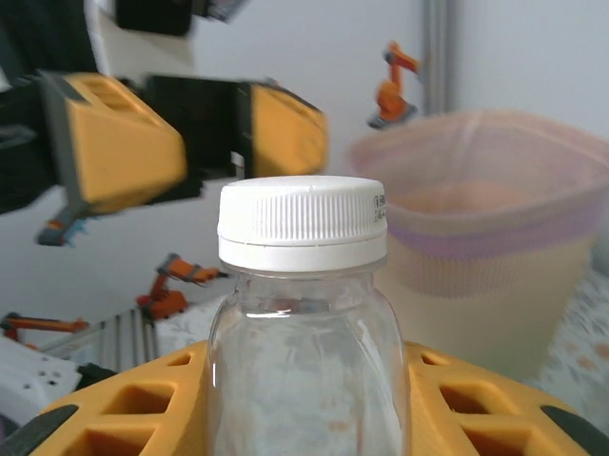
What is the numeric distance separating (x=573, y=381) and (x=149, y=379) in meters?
0.578

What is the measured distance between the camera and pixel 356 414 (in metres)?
0.071

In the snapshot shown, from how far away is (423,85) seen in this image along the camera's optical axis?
815 mm

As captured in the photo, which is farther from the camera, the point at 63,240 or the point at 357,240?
the point at 63,240

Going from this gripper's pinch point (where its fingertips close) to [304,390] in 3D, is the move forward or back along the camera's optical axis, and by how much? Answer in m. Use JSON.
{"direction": "back", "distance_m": 0.023}

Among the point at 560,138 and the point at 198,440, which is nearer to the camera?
the point at 198,440

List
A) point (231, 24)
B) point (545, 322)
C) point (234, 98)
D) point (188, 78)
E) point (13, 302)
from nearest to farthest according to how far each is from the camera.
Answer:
point (188, 78)
point (234, 98)
point (545, 322)
point (231, 24)
point (13, 302)

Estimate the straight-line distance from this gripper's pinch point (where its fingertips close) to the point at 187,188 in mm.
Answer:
149

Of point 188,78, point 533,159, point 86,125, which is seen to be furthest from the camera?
point 533,159

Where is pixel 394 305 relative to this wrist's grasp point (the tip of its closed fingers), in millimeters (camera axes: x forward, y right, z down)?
(345, 104, 58)

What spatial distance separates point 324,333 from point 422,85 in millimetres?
850

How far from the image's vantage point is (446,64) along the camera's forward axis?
31.29 inches

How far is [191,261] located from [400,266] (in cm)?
50.9

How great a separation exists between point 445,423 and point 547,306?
426mm

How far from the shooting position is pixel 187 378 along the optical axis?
7.3cm

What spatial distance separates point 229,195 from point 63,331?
2.667 feet

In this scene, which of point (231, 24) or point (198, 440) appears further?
point (231, 24)

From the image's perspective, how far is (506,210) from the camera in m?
0.309

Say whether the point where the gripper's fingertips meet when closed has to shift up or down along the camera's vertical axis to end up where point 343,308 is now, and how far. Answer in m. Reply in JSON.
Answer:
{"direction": "up", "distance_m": 0.017}

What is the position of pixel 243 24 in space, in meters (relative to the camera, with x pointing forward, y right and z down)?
(0.620, -0.104, -0.339)

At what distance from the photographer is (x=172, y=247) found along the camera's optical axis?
742 millimetres

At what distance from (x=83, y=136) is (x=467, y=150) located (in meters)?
0.513

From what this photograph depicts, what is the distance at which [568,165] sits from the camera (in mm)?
420

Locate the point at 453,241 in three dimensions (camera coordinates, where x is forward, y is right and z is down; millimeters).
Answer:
(327, 129, 13)

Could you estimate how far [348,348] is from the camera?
0.074m

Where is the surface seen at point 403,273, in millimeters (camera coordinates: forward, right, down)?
(389, 102, 48)

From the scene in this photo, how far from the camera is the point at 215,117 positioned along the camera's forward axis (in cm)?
21.8
